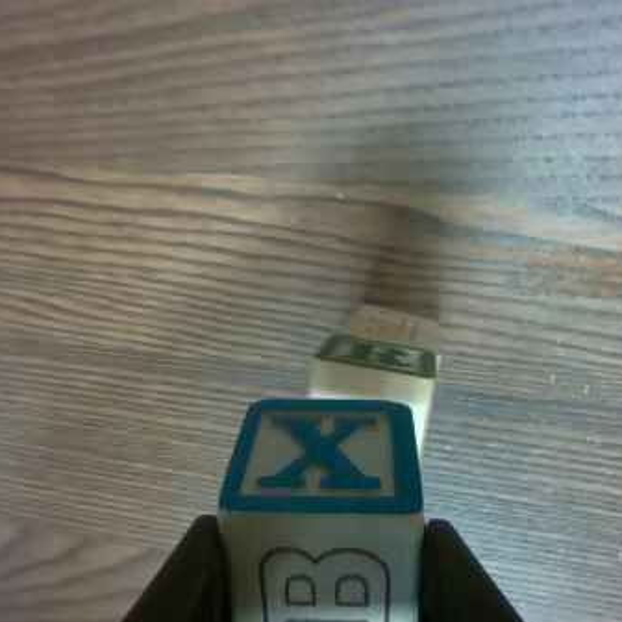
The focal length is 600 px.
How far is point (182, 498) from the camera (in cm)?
26.0
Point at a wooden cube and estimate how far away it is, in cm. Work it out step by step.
Location: (323, 497)
Opposite edges: (221, 531), (422, 531)
Size in pixels = 422 - 221 = 201 px
Real size ~ 2.8 cm
Depth = focal length * real size / size in pixels = 600 * 2.8 / 201 = 8.4 cm
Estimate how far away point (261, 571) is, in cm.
8.3
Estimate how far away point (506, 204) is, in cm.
21.5
